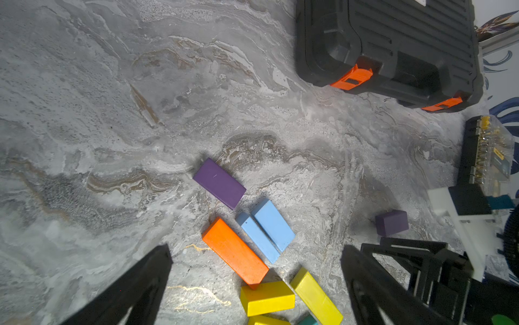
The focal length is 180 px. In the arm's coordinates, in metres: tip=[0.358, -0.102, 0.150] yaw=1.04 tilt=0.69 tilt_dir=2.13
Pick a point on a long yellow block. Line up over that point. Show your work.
Long yellow block: at (307, 288)
Where the gripper would land: (215, 213)
Gap right in the picture: about 0.122 m
Gap up in the picture: about -0.097 m
Picture right, in the arm's axes = (cos(yaw), sin(yaw)) = (cos(1.04), sin(1.04)) = (0.506, 0.862)
Picture up, in the arm's axes = (-sin(yaw), cos(yaw)) = (-0.862, 0.506)
Move = gap right * picture right + gap up * picture up = 0.122 * (0.506, 0.862) + (-0.097) * (-0.862, 0.506) = (0.145, 0.056) m
Goal = tip + move = (0.358, -0.102) + (0.145, 0.056) = (0.503, -0.046) m
Distance to move = sqrt(0.145^2 + 0.056^2) = 0.155 m
Lined up before moving (within 0.02 m)? 0.155 >= 0.02, so no
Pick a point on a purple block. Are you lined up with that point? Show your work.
Purple block: at (211, 176)
Where the gripper would land: (215, 213)
Gap right in the picture: about -0.007 m
Gap up in the picture: about 0.041 m
Picture right, in the arm's axes = (cos(yaw), sin(yaw)) = (cos(1.04), sin(1.04)) = (0.506, 0.862)
Picture up, in the arm's axes = (-sin(yaw), cos(yaw)) = (-0.862, 0.506)
Move = gap right * picture right + gap up * picture up = -0.007 * (0.506, 0.862) + 0.041 * (-0.862, 0.506) = (-0.039, 0.015) m
Goal = tip + move = (0.358, -0.102) + (-0.039, 0.015) = (0.319, -0.087) m
Distance to move = sqrt((-0.039)^2 + 0.015^2) = 0.042 m
Lined up (within 0.02 m)? 0.042 >= 0.02, so no
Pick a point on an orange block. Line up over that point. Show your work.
Orange block: at (222, 239)
Where the gripper would land: (215, 213)
Gap right in the picture: about 0.007 m
Gap up in the picture: about -0.026 m
Picture right, in the arm's axes = (cos(yaw), sin(yaw)) = (cos(1.04), sin(1.04)) = (0.506, 0.862)
Picture up, in the arm's axes = (-sin(yaw), cos(yaw)) = (-0.862, 0.506)
Move = gap right * picture right + gap up * picture up = 0.007 * (0.506, 0.862) + (-0.026) * (-0.862, 0.506) = (0.026, -0.007) m
Goal = tip + move = (0.358, -0.102) + (0.026, -0.007) = (0.384, -0.109) m
Distance to move = sqrt(0.026^2 + (-0.007)^2) = 0.027 m
Lined up before moving (within 0.02 m)? 0.027 >= 0.02, so no
